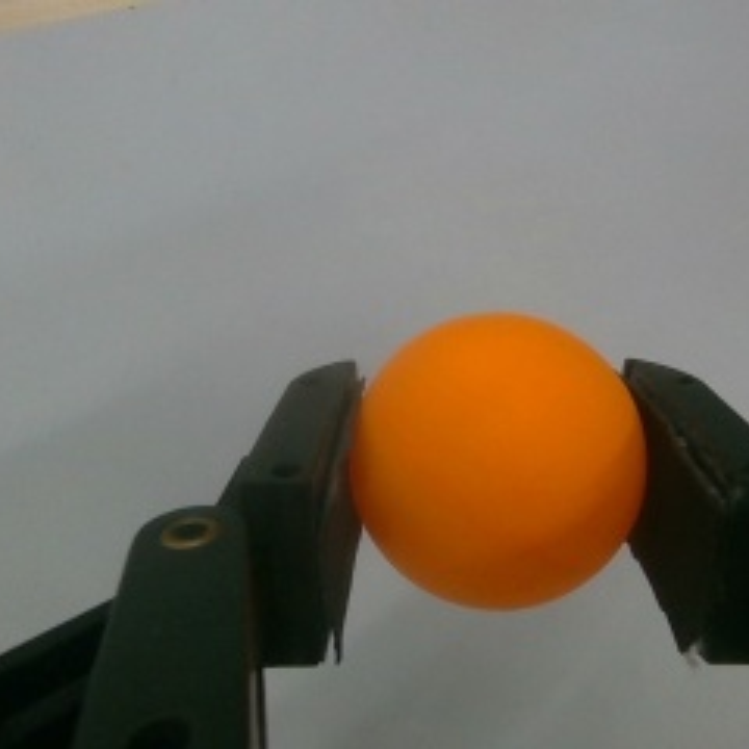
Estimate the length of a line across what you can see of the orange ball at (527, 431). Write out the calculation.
Real size ≈ 3.5 cm
Endpoints: (395, 564), (600, 358)
Size in the image = sqrt((600 - 395)^2 + (564 - 358)^2) = 291 px
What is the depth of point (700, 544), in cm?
7.1
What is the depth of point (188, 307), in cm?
20.6
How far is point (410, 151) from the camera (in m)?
0.26
